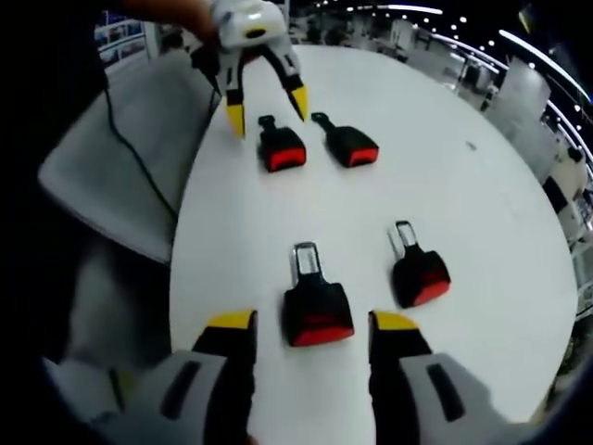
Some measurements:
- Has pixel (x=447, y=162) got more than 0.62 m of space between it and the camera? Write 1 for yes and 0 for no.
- 0
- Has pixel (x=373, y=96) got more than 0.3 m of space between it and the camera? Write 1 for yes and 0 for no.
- 1
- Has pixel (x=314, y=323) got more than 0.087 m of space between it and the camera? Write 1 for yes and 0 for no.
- 1
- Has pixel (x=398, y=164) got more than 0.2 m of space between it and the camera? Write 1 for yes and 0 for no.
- 1
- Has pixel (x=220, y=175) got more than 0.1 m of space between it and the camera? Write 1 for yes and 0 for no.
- 1
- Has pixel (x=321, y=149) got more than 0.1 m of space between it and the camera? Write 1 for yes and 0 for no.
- 1
